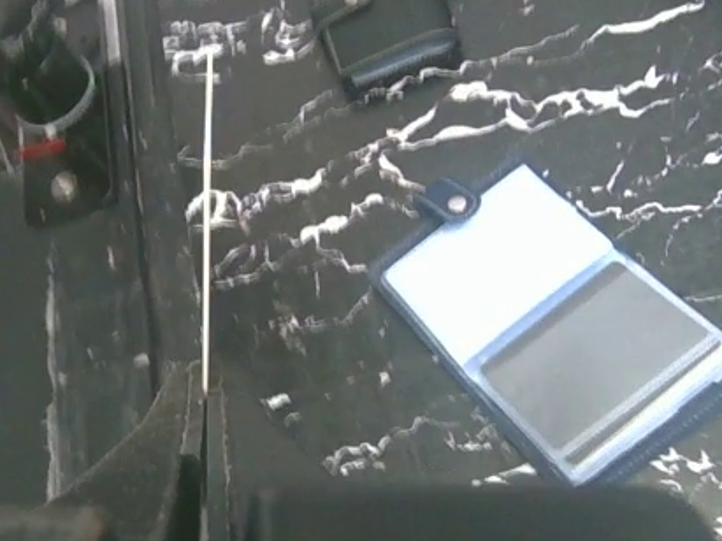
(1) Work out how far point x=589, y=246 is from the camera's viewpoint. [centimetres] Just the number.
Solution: 40.3
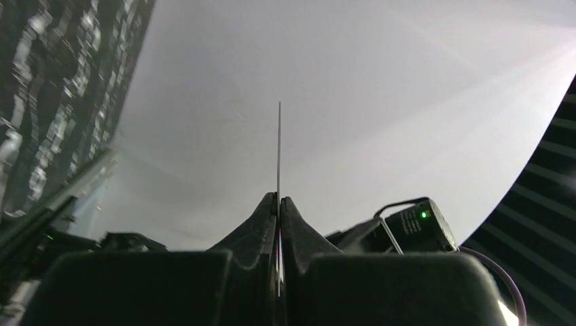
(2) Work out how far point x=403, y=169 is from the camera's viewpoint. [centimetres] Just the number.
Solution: 75.0
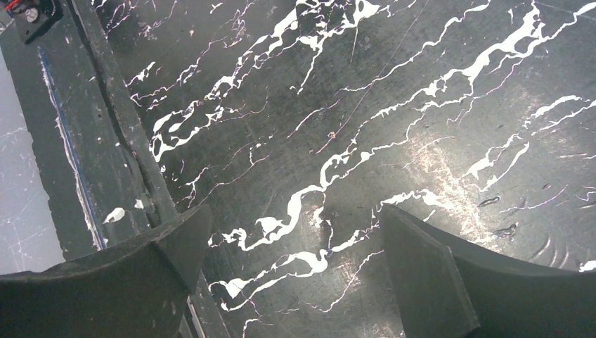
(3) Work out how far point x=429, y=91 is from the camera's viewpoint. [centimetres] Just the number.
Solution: 22.7
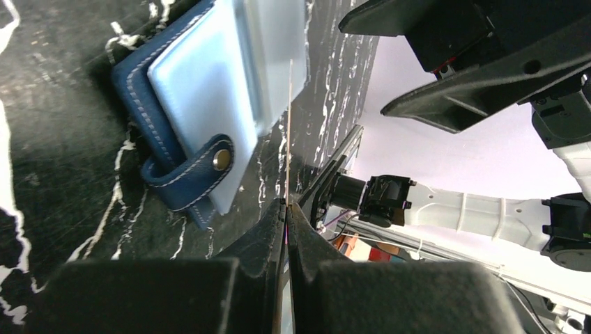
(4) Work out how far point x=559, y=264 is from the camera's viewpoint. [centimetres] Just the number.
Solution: 41.6
